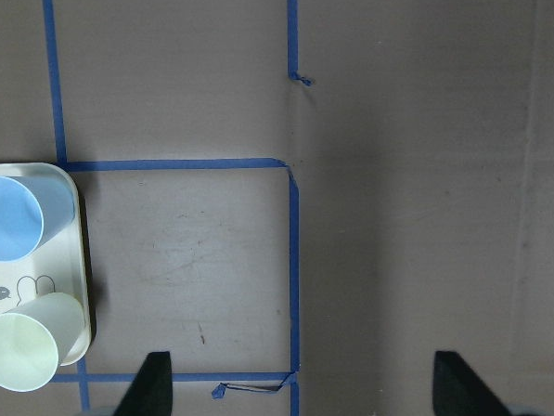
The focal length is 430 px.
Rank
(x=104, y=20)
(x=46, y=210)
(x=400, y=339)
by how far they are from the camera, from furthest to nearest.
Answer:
(x=400, y=339) > (x=104, y=20) > (x=46, y=210)

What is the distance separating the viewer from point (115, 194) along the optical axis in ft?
1.486

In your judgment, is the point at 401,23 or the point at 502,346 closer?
the point at 401,23

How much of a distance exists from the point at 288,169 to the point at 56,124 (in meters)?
0.244

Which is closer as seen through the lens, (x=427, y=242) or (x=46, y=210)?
(x=46, y=210)

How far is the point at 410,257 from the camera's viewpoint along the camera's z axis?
0.463m

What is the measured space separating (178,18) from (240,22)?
6.1cm

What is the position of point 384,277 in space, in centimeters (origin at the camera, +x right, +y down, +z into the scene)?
(11.6, 7.5, 46.7)

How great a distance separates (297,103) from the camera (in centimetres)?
43.5

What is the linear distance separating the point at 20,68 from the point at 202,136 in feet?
0.639

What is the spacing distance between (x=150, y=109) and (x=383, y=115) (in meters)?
0.237

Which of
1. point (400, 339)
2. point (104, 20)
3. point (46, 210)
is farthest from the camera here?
point (400, 339)

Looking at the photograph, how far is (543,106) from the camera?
1.430 ft

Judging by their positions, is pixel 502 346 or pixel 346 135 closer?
pixel 346 135

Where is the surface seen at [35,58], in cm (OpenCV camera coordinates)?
(-24.2, -15.0, 42.8)

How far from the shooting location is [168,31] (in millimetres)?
424

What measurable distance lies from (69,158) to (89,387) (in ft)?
0.855

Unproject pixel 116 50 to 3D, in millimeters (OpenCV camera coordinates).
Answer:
(-160, -157, 427)

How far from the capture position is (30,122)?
0.440m

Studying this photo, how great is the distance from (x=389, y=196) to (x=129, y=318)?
0.312 m

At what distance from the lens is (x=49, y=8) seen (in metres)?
0.420

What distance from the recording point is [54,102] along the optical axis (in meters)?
0.437

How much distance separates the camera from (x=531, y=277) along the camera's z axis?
1.530 feet
